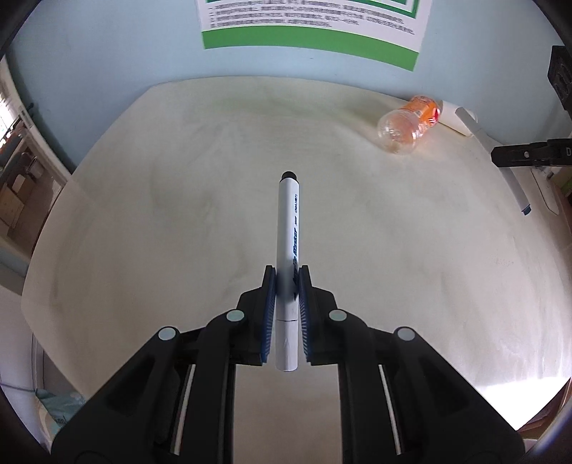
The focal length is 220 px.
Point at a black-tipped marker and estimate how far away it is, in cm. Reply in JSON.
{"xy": [286, 250], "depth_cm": 12.2}
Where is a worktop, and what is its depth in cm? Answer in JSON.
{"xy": [178, 213], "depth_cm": 24.0}
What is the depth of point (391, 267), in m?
0.212
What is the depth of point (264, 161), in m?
0.281
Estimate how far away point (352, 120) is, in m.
0.334
